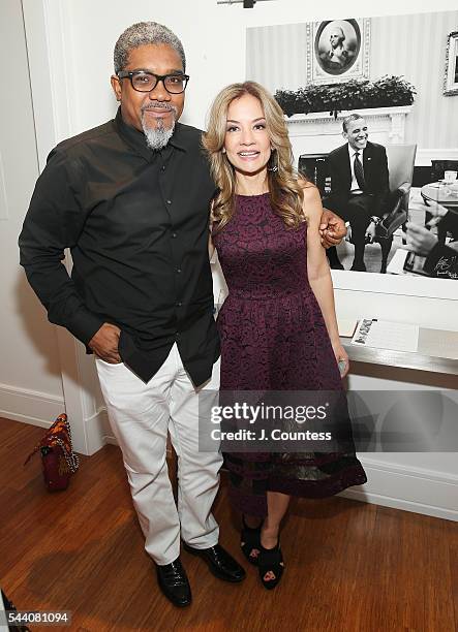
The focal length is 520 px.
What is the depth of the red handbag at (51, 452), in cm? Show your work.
Opposite edges: (62, 413), (25, 464)
True span ≈ 30.2 cm
Span in pixels = √((62 - 25)² + (464 - 413)²) = 63 px
Depth = focal length × true span / span in pixels = 520 × 30.2 / 63 = 249.3 cm
